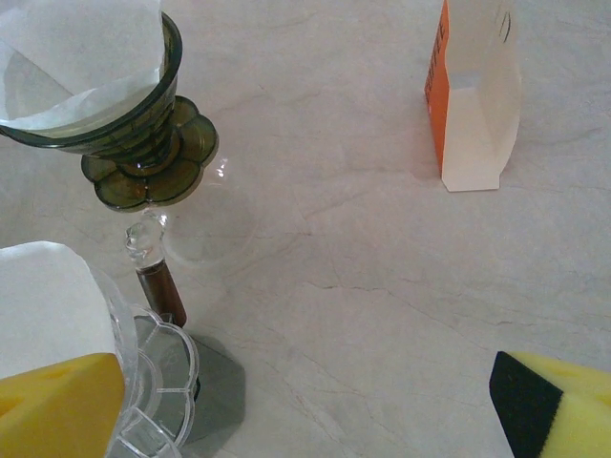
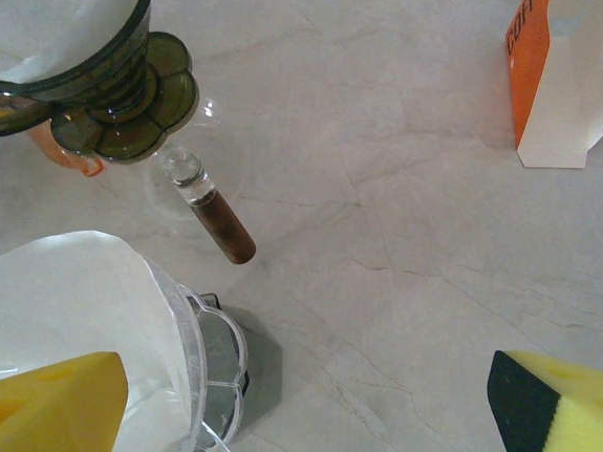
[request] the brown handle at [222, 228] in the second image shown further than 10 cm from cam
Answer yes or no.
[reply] yes
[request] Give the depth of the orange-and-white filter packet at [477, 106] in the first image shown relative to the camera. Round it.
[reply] 38 cm
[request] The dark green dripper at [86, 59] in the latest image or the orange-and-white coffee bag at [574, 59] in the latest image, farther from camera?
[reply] the orange-and-white coffee bag
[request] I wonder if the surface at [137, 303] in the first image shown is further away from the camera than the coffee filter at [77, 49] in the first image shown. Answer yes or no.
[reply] yes
